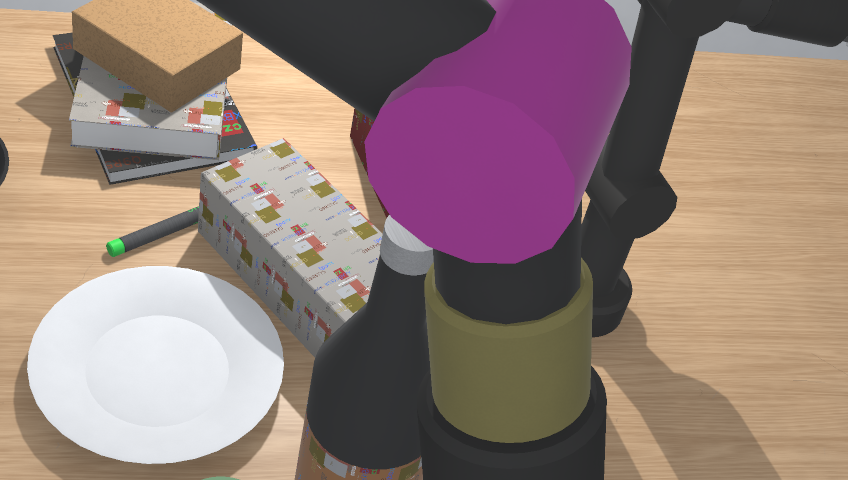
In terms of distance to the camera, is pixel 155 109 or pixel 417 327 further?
pixel 155 109

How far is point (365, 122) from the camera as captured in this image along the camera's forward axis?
41.85 inches

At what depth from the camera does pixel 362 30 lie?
38.4cm

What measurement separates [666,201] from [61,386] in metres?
0.442

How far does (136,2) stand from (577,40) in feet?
2.391

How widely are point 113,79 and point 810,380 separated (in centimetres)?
61.7

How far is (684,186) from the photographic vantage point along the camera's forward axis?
1.138 m

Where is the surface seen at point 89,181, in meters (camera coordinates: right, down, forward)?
(-0.271, -0.047, 1.019)

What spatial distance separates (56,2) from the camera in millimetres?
1329

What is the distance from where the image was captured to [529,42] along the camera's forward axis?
0.390m

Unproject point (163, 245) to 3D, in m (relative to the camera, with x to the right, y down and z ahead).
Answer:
(-0.204, 0.004, 0.984)

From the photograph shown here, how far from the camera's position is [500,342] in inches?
17.30

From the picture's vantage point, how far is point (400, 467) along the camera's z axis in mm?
697

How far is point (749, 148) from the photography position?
1192 mm

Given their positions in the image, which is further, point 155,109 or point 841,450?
point 155,109

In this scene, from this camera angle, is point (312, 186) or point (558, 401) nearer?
point (558, 401)

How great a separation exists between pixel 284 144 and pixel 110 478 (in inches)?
11.73

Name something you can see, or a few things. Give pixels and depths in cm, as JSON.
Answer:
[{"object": "bottle", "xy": [372, 376], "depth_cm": 65.5}, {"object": "marker", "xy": [153, 232], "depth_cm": 97.7}]
